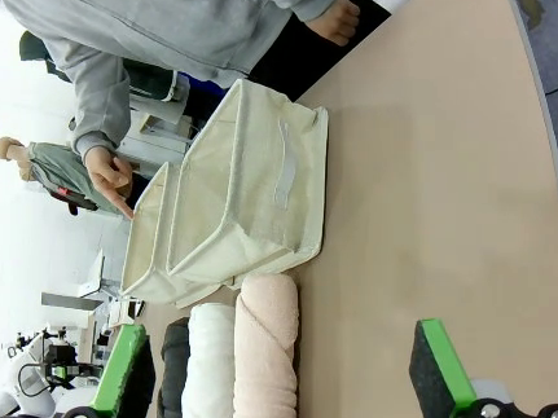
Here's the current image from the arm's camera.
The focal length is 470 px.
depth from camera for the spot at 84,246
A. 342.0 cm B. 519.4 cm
B
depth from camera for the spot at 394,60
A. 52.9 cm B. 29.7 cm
A
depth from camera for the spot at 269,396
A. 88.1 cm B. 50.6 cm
B
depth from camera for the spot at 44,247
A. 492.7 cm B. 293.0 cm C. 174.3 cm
A
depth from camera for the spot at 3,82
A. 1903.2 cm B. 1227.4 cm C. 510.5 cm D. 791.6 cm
C
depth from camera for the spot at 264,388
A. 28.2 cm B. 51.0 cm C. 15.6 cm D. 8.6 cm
B
